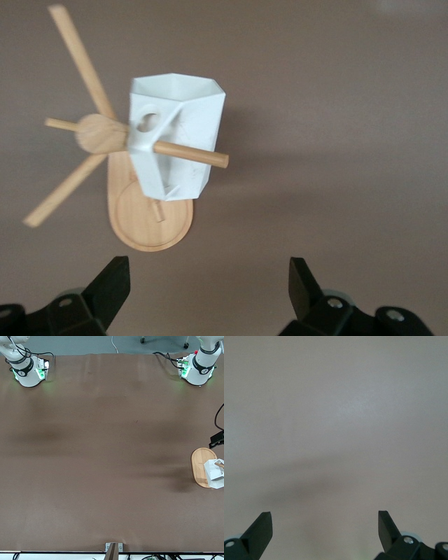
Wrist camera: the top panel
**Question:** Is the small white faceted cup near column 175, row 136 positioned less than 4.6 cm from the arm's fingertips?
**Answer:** no

